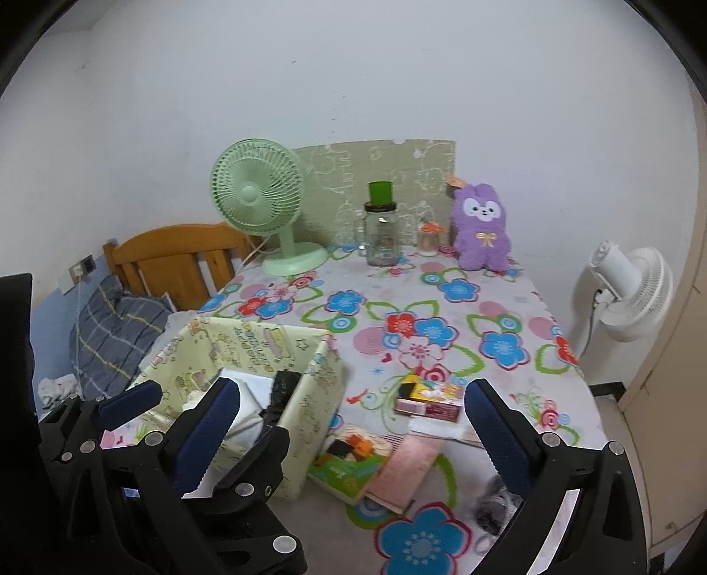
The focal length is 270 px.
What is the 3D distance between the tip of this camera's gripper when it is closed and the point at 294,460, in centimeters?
12.6

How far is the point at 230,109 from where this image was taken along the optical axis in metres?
0.586

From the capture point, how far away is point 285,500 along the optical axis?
212 mm

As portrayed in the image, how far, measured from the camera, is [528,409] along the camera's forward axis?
0.262 m

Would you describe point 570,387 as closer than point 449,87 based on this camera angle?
Yes

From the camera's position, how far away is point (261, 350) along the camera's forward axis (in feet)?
1.030

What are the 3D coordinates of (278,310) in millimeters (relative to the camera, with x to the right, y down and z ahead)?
(-139, 13, 509)

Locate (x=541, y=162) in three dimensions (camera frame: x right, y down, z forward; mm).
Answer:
(499, -367, 513)

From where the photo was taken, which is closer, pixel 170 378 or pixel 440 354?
pixel 170 378

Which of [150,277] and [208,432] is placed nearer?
[208,432]

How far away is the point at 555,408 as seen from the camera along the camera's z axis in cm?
25.2

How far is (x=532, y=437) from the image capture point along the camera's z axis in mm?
66

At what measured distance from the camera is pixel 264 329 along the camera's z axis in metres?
0.298

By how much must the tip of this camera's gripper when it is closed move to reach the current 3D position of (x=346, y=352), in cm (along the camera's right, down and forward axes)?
(-0.8, 3.5, 26.3)

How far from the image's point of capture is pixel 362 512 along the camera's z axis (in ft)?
0.653

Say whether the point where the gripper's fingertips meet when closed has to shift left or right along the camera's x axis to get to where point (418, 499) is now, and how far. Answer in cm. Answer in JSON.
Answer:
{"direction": "right", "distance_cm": 6.3}

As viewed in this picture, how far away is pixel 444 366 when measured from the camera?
1.142 ft

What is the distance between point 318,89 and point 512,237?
653 millimetres

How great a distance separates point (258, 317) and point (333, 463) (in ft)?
1.096

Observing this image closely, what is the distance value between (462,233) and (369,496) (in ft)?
1.794

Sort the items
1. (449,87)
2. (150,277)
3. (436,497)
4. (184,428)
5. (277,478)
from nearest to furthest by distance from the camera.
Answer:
1. (184,428)
2. (277,478)
3. (436,497)
4. (449,87)
5. (150,277)

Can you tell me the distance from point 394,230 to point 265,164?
30.8 cm

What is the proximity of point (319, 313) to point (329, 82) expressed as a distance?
1.897ft

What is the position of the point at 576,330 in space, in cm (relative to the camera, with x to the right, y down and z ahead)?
(81.8, 9.9, 73.5)

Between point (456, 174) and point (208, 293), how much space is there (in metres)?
0.950

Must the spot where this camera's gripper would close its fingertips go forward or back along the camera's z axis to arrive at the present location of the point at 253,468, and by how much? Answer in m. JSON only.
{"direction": "back", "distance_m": 0.040}

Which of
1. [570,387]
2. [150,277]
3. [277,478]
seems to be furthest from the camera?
[150,277]
